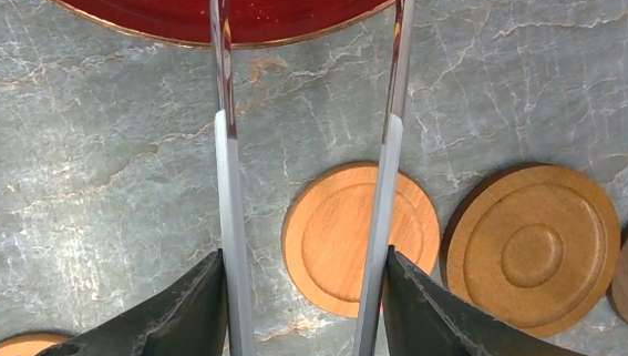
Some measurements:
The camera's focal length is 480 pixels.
Along the camera's viewing axis, the surface at (33, 225) is 24.8 cm out.
Along the camera's viewing axis, the surface at (494, 262) is 27.9 cm out.
Along the camera's viewing axis, the surface at (230, 255) is 14.1 cm out.
Along the camera's viewing axis, the surface at (385, 260) is 14.4 cm out.
Along the camera's viewing axis, the surface at (144, 120) is 24.6 cm out.
Along the camera's viewing axis, the surface at (49, 136) is 24.1 cm out.
Measured from the camera, the surface at (271, 312) is 27.4 cm away.
Between the surface at (33, 225) and the surface at (494, 262), the distance is 25.6 cm.
